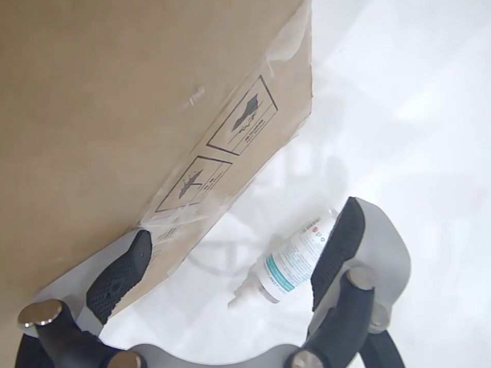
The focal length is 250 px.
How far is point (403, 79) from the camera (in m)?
0.199
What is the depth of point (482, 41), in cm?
17.7
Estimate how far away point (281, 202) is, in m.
0.243
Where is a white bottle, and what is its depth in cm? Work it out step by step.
Position in the image: (277, 273)
Edge pixels: (275, 250), (301, 283)
Span in the image = √((301 − 275)² + (283 − 250)²) = 42 px
Actual span ≈ 3.5 cm
Distance = focal length × actual span ÷ span in the image = 250 × 3.5 ÷ 42 = 20.8 cm
